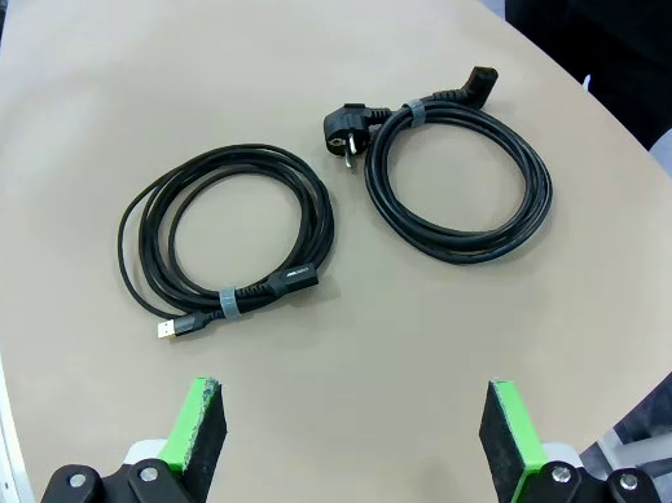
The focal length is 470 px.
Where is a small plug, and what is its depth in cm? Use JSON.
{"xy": [293, 279], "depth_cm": 30.6}
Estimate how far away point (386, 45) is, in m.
0.449
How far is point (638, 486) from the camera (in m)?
0.077
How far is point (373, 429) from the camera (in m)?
0.281
